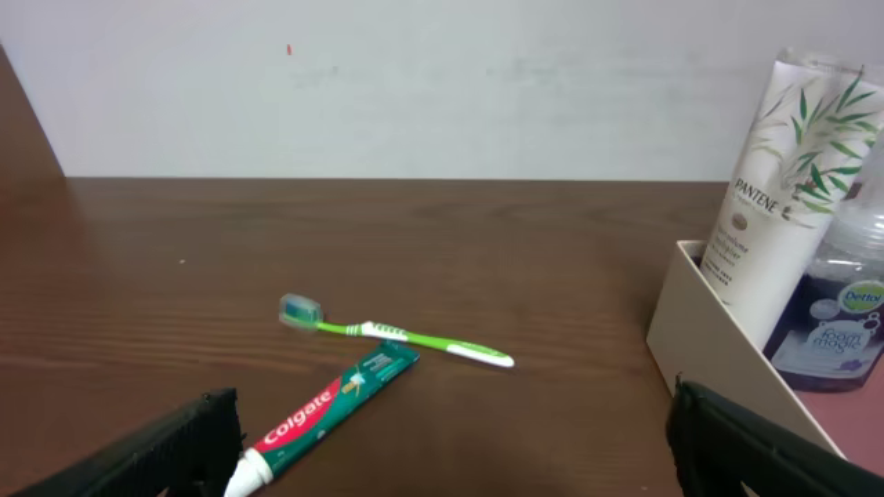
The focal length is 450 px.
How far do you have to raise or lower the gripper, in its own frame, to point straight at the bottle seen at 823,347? 0.109 meters down
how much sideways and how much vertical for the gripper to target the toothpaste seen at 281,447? 0.093 meters to the left, 0.140 meters down
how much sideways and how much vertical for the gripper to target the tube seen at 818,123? 0.175 meters to the right, 0.034 meters up
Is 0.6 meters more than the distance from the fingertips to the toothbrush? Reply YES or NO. YES
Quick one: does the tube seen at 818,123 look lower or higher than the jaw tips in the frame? higher
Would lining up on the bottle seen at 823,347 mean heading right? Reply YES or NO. YES
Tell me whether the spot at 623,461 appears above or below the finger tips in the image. below
